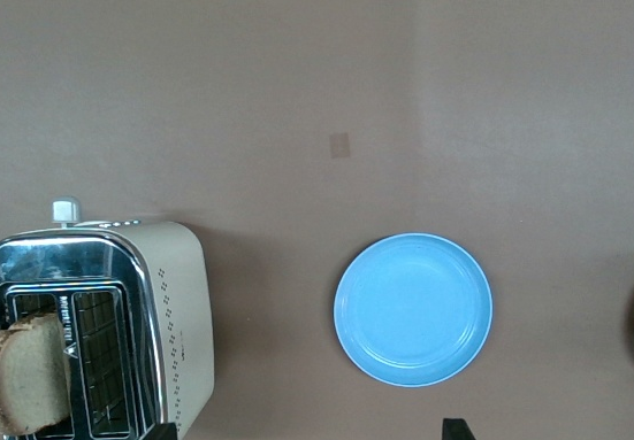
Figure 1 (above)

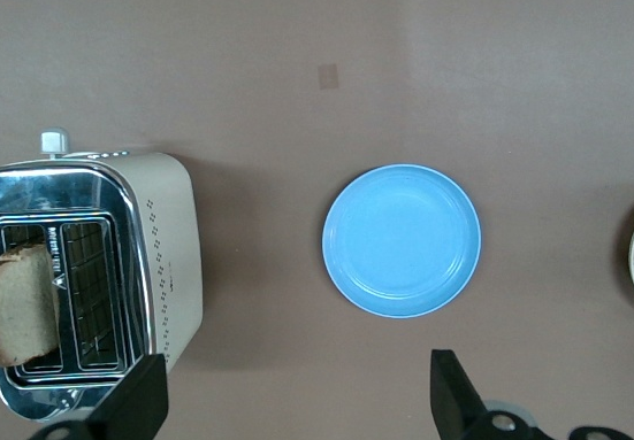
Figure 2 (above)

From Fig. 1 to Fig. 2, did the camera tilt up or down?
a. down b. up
a. down

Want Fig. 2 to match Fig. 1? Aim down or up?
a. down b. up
b. up

